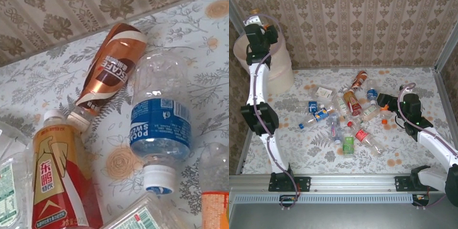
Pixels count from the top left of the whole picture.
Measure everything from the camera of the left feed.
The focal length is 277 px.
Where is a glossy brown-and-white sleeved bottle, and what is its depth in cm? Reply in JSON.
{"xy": [108, 69], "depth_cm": 37.9}
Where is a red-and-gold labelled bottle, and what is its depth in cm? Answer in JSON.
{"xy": [58, 189], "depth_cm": 28.7}
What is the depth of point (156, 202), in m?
0.24
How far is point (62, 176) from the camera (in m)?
0.30
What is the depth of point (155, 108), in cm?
28.3
